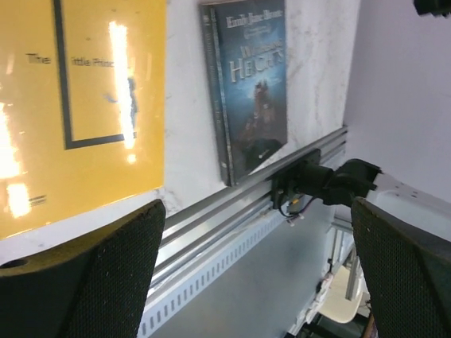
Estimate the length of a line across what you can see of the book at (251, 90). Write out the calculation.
True span: about 21.4 cm
Edges: (242, 0), (260, 165)
Span in the image = sqrt((260 - 242)^2 + (165 - 0)^2) = 166 px
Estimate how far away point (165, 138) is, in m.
0.321
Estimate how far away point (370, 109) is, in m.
0.807
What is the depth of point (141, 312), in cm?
11.8
